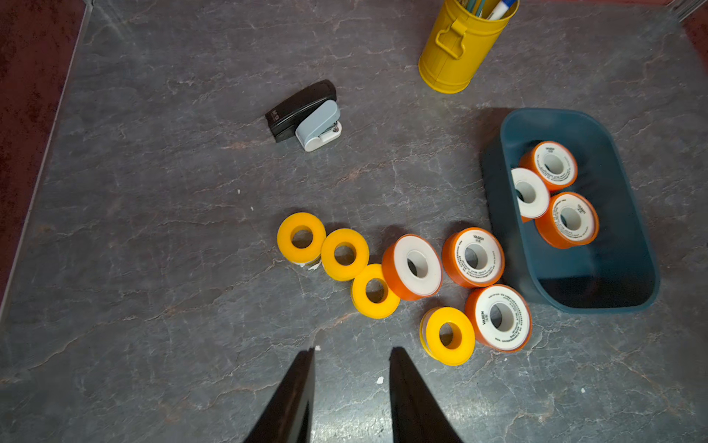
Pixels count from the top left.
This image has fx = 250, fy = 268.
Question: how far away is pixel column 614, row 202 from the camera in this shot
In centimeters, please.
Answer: 32.7 cm.

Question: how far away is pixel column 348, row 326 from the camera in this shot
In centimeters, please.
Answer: 29.9 cm.

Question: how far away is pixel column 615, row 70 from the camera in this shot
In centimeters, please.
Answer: 46.2 cm.

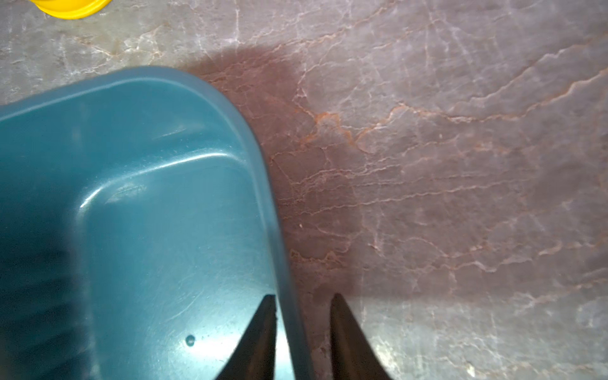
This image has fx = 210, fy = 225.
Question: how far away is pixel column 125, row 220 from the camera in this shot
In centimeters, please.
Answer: 14.0 cm.

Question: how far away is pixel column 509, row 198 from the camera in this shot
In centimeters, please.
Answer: 12.5 cm.

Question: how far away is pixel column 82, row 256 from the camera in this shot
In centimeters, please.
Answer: 14.1 cm.

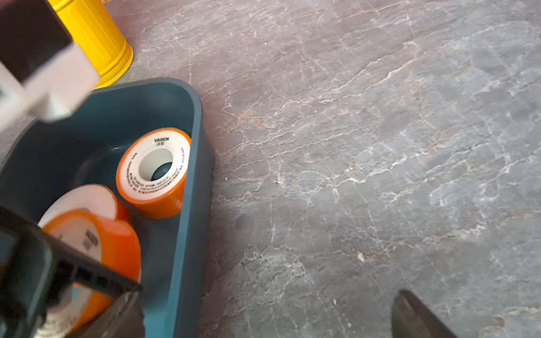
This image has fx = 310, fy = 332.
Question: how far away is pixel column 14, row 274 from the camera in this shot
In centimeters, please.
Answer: 11.4 cm.

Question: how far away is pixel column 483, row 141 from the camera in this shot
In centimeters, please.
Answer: 24.5 cm.

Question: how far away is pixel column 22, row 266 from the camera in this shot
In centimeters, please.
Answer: 11.4 cm.

